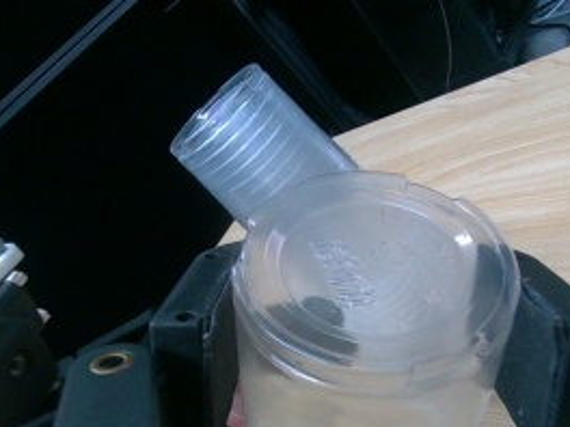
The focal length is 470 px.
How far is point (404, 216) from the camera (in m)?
0.10
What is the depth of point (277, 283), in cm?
8.7
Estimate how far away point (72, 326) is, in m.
1.06
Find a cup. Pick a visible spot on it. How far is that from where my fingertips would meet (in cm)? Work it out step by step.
Where the fingertips would meet: at (351, 285), depth ≈ 11.2 cm
Cup: at (376, 270), depth ≈ 9.0 cm
Forward = object depth − fingertip depth = 9.0 − 11.2 = -2.2 cm
Right of the fingertips ≈ 0.3 cm
Down from the fingertips ≈ -0.4 cm
Straight-line distance = √(forward² + right² + down²) = √((-2.2)² + 0.3² + (-0.4)²) = 2.3 cm
